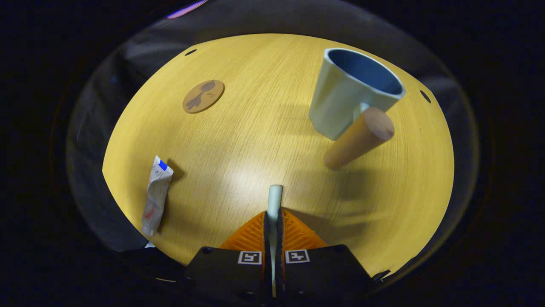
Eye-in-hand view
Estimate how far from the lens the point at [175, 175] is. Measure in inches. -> Somewhere near 6.2 in.
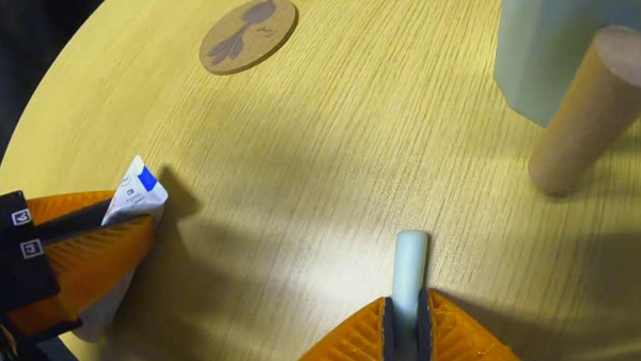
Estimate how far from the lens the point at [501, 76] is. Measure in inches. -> Somewhere near 5.6 in.
